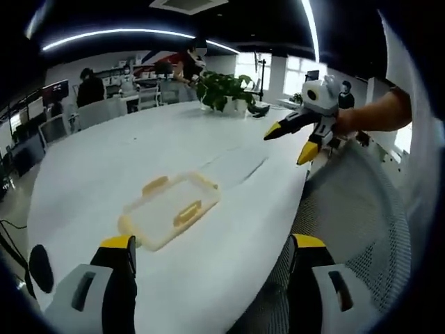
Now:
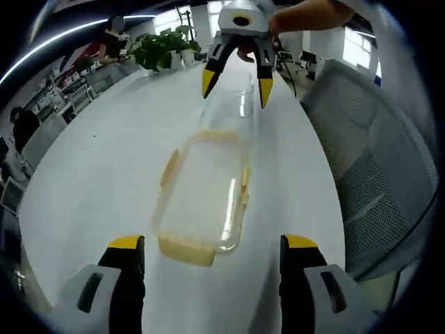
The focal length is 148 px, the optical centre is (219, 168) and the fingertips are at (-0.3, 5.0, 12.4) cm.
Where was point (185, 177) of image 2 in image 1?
[161, 196]
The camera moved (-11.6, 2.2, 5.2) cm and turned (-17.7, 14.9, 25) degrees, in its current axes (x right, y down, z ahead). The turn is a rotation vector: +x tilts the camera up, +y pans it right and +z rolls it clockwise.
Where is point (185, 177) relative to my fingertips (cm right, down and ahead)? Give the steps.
Match in image 1: (161, 196)
Lens distortion: small
Without the rotation = (161, 196) rotated by (17.7, -14.9, -25) degrees = (125, 185)
Parallax in x = 125 - 185 = -60 px
Pixels from centre = 125 - 219 = -94 px
Depth = (focal length × move right - pixels from centre × move ahead) / parallax = (148 × (-11.6) - (-94) × 5.2) / (-60) = (-1716.8 - (-488.8)) / (-60) = -1228 / (-60) = 20.5 cm
Right of the camera = (x - centre x) × depth / focal length = (185 - 219) × 20.5 / 148 = -4.7 cm
Down from the camera = (y - centre y) × depth / focal length = (177 - 168) × 20.5 / 148 = 1.2 cm
From the fingertips = (right, down, depth) - fingertips = (-4.7, 1.2, 20.5) - (-0.3, 5.0, 12.4) = (-4.4, -3.8, 8.1) cm
Between the fingers? no
